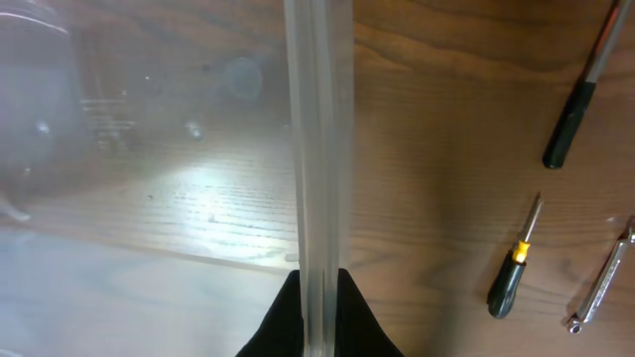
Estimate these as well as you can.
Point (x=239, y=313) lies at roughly 339 mm from the camera.
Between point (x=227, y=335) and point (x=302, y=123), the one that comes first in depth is point (x=302, y=123).
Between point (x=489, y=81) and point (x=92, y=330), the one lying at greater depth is point (x=92, y=330).
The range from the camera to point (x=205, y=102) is 254 mm.
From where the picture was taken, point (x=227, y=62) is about 245 mm away.
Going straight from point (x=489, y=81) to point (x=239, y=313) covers 330 mm.
